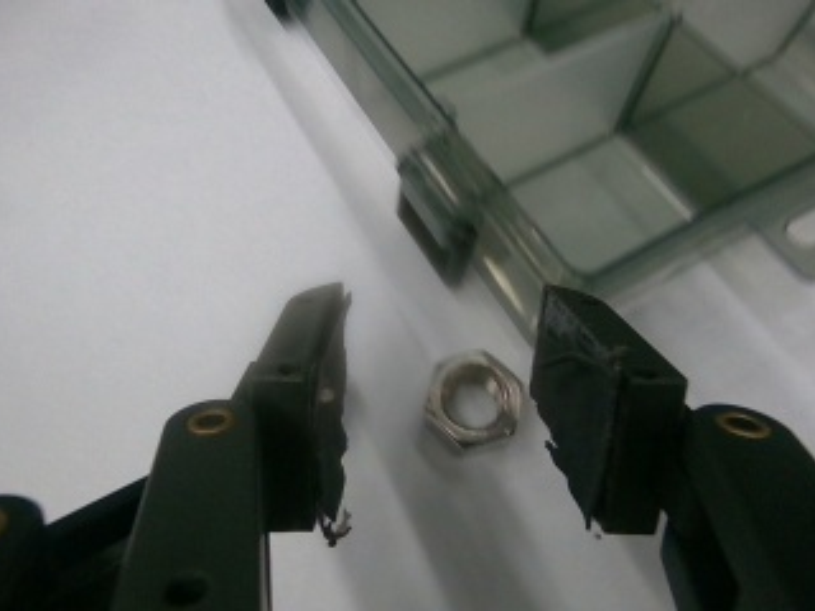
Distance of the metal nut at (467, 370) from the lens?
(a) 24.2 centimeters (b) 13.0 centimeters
(b) 13.0 centimeters
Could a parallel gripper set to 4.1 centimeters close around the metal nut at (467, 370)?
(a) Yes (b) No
(a) Yes
